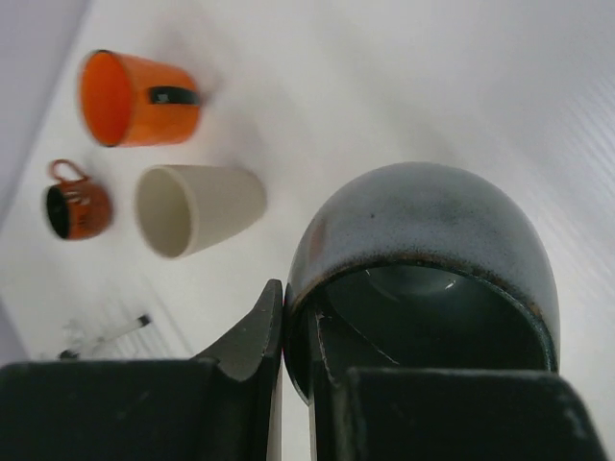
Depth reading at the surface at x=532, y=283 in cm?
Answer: 10.0
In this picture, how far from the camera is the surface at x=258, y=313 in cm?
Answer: 10.4
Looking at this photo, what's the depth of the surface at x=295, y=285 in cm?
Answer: 11.3
